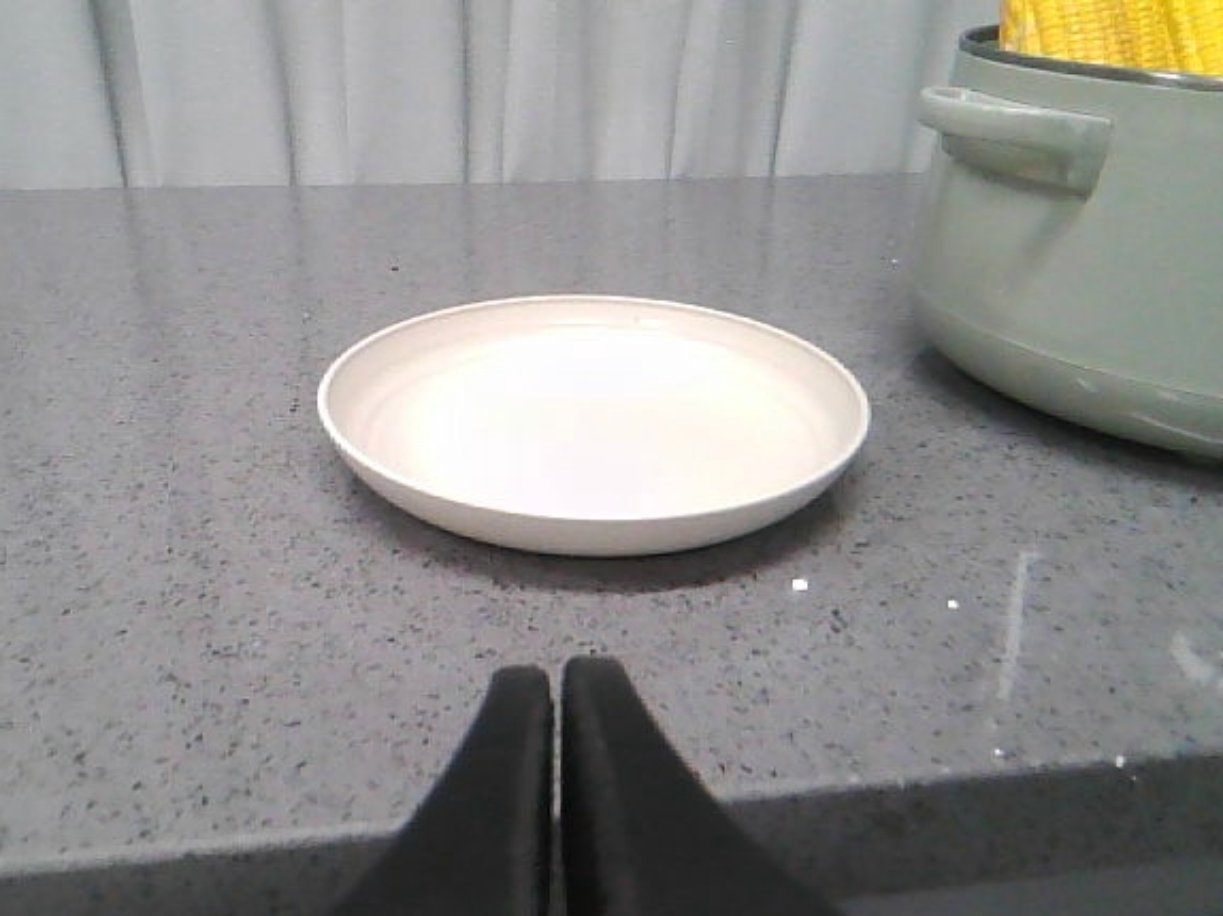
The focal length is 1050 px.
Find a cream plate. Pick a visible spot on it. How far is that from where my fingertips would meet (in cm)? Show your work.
Where the fingertips would meet: at (550, 728), depth ~ 12.0 cm
Cream plate: at (552, 424), depth ~ 40.1 cm
Ahead = object depth - fingertip depth = 40.1 - 12.0 = 28.1 cm
Right of the fingertips ~ 0.2 cm
Down from the fingertips ~ -4.6 cm
Straight-line distance = sqrt(ahead**2 + right**2 + down**2) = sqrt(28.1**2 + 0.2**2 + (-4.6)**2) = 28.5 cm
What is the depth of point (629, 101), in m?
0.81
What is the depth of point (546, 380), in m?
0.44
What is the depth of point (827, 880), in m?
0.26
